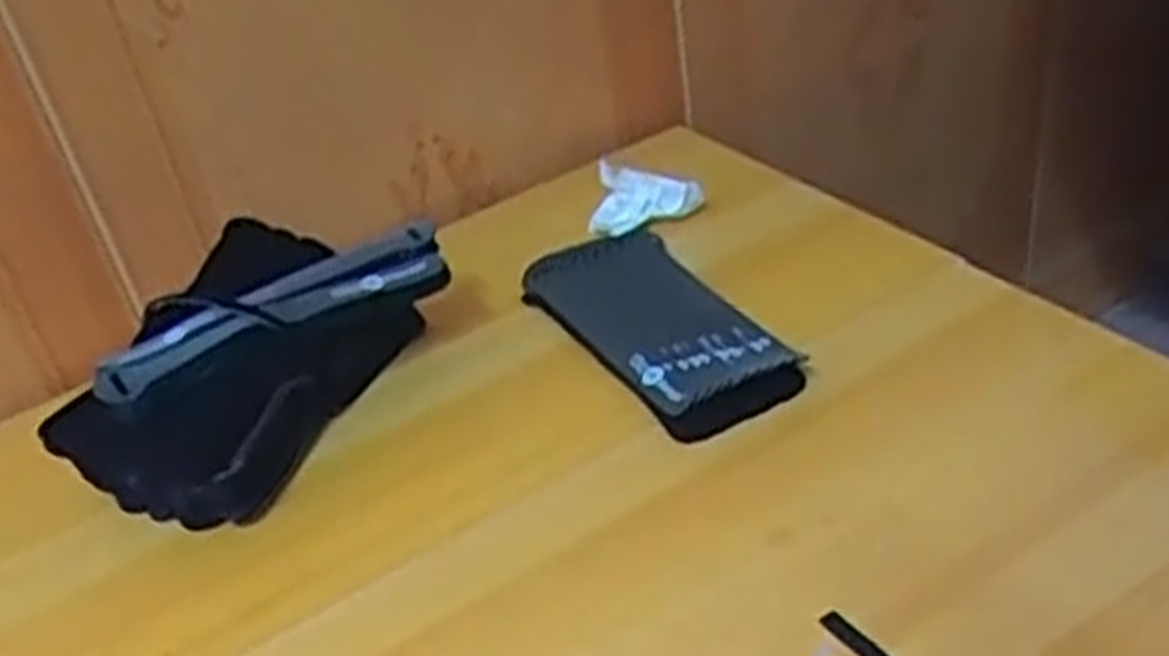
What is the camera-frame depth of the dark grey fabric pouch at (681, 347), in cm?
74.4
